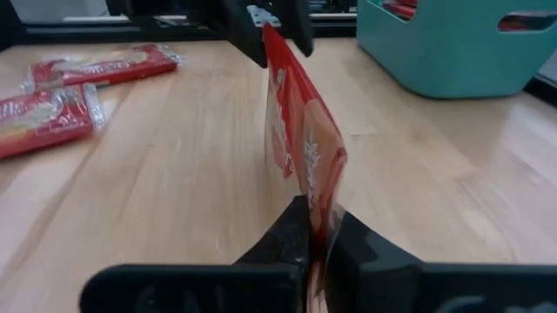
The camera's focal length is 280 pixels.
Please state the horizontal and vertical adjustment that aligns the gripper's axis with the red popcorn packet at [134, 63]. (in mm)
left 203, up 43
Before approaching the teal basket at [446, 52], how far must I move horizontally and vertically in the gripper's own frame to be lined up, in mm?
right 159, up 57
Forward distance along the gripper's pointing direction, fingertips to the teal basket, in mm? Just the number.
211
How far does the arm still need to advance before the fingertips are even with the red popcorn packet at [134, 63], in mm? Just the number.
291
